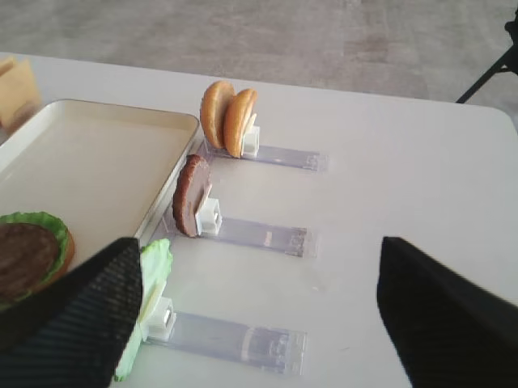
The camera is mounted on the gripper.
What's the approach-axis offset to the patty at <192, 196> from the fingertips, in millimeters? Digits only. 272
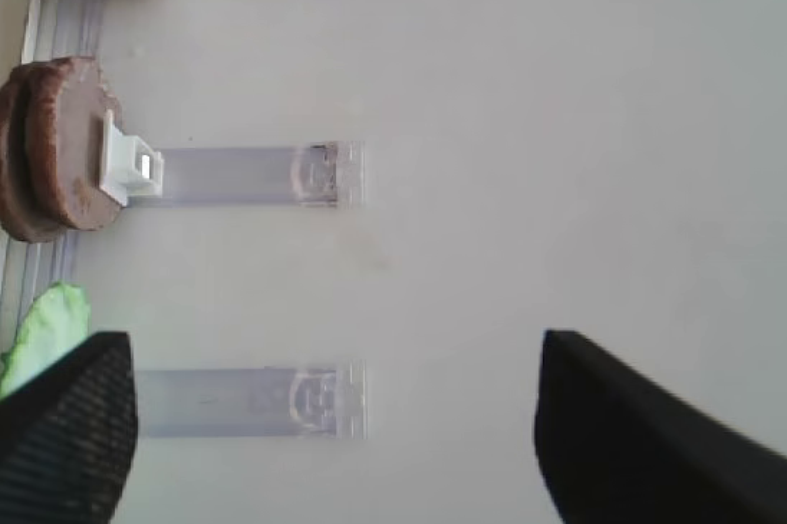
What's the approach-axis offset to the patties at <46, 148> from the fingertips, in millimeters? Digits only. 204
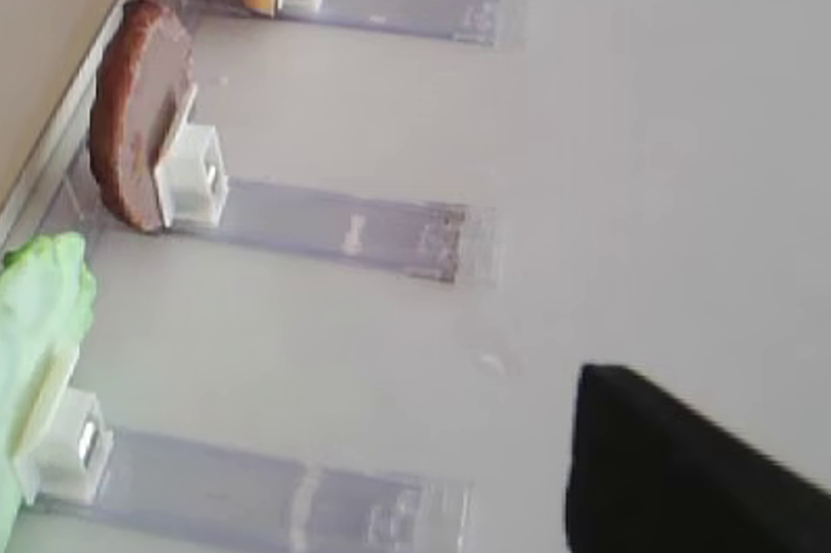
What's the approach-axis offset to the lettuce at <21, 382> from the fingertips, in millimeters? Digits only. 163
